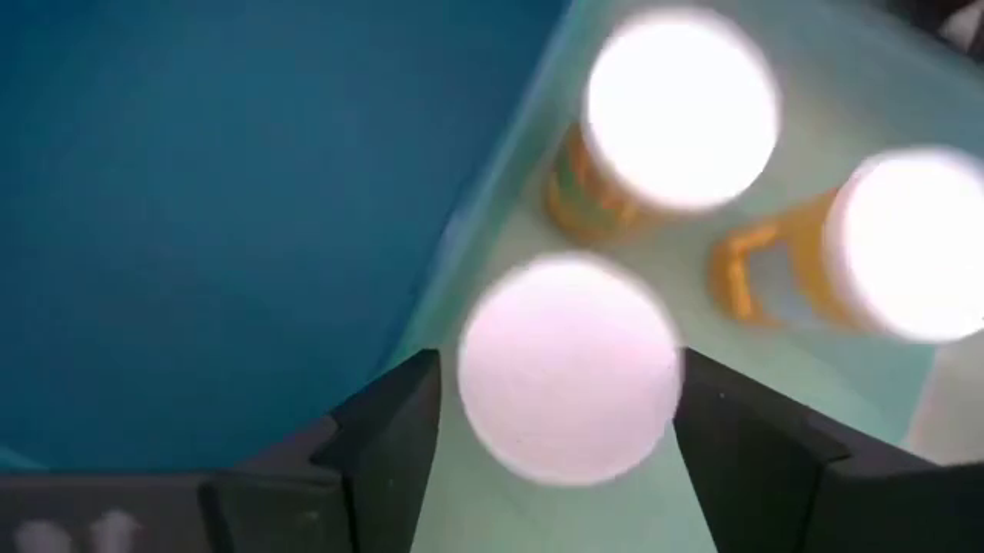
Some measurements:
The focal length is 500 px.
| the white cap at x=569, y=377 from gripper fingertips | 1.0in |
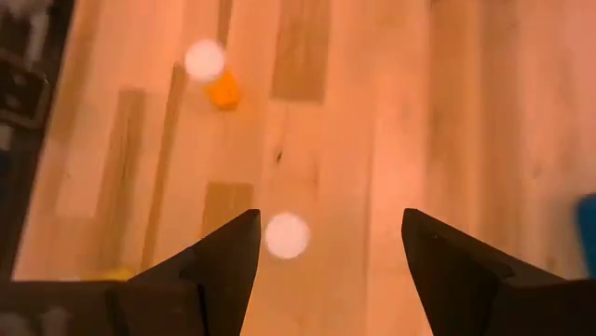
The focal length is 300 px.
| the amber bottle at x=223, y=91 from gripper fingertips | 6.3in |
